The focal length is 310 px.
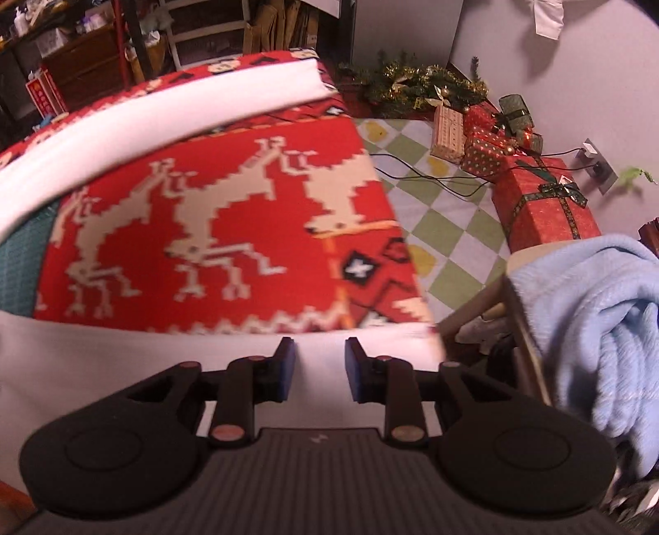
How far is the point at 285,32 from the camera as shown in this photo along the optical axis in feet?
3.371

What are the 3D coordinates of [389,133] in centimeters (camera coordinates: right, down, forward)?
(25.7, -50.8, 102.4)

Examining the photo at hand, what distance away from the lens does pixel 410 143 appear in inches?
39.43

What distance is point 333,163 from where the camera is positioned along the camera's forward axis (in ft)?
0.724

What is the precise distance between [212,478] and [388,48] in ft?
4.845

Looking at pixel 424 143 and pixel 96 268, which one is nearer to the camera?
pixel 96 268

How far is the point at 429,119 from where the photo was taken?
1.070 meters

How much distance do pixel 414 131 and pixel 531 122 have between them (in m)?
0.455

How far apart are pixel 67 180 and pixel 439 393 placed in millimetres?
349

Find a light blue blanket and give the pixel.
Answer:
(597, 325)

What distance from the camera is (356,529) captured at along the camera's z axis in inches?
1.27

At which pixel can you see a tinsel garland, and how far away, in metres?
(416, 84), 1.032 metres

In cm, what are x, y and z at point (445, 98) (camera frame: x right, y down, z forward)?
(51.2, -70.7, 103.0)

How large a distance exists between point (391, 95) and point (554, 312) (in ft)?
3.656

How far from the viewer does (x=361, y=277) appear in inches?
7.01

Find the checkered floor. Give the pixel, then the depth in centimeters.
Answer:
[449, 231], 83.8 centimeters

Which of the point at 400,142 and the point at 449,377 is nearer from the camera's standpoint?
the point at 449,377

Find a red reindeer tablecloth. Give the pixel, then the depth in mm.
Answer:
(231, 231), 194 mm

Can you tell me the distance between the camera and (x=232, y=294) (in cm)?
17.4

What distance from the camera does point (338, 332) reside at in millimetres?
161

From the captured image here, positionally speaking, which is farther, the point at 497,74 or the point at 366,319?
the point at 497,74
